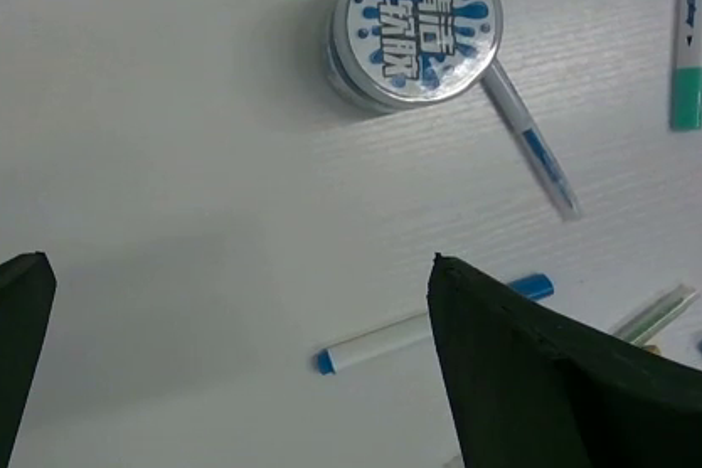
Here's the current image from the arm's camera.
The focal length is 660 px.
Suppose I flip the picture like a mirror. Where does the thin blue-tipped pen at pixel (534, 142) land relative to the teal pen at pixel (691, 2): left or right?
right
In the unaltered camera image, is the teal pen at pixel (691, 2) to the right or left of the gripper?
right
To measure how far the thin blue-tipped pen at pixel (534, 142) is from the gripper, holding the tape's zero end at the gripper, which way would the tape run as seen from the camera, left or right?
right
